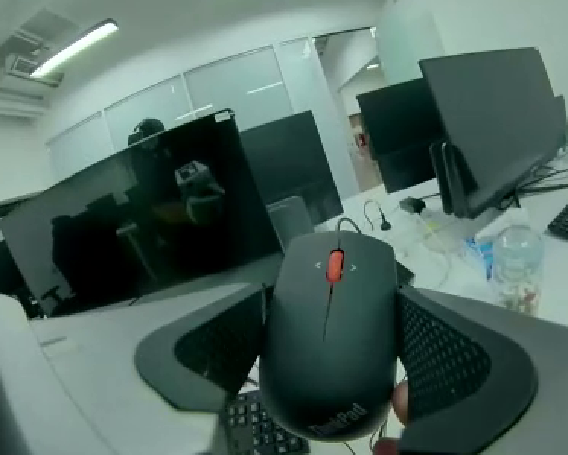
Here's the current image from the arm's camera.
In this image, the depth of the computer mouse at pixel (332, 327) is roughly 0.084 m.
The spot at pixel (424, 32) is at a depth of 1.616 m.
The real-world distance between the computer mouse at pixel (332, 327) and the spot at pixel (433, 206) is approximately 0.778 m.
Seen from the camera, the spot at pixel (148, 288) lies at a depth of 0.412 m.
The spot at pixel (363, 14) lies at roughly 2.060 m from the camera.
